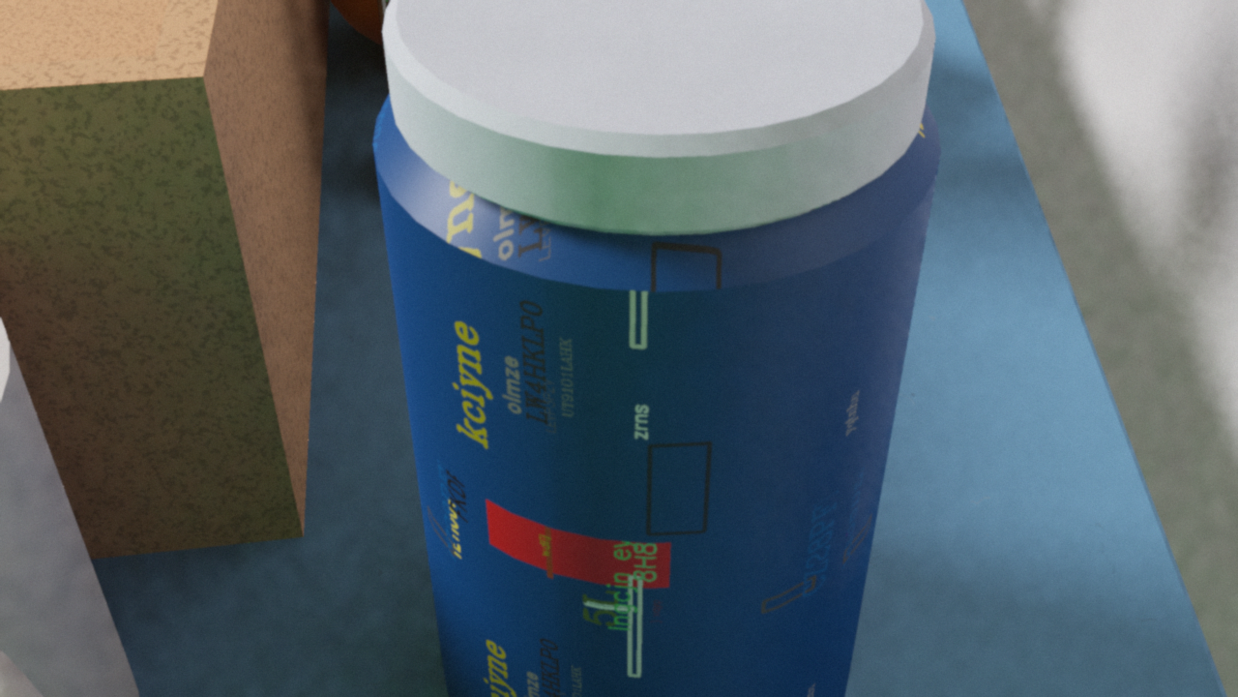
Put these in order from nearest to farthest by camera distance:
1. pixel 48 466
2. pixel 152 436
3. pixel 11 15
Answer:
pixel 48 466 → pixel 152 436 → pixel 11 15

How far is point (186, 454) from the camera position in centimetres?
29.6

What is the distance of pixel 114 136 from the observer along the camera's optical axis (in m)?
0.245

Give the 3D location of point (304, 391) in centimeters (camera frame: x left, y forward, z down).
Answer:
(8.0, 34.3, 1.1)

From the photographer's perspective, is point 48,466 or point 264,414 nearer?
point 48,466

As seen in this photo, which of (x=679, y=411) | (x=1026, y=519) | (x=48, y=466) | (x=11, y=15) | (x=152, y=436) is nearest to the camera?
(x=679, y=411)

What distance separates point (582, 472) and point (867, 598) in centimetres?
12.8

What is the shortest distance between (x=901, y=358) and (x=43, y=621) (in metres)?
0.150

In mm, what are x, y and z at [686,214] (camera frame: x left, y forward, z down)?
(-8, 171, -17)

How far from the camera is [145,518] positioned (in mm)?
306

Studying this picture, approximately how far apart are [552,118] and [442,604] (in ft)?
0.373

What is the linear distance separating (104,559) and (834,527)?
180 millimetres

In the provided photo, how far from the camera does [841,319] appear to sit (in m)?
0.187

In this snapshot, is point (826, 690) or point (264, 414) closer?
point (826, 690)

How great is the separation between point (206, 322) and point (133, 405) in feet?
0.090

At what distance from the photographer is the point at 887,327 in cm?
19.9

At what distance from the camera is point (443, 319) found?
194 mm

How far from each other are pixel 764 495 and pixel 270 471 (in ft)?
0.464

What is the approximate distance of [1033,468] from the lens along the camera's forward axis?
13.17 inches

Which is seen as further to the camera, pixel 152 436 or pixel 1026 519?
pixel 1026 519

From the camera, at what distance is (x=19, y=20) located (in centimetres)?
51.7

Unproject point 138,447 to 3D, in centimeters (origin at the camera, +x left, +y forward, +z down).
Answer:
(10.4, 29.2, 2.1)

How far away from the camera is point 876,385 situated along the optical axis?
8.10 inches
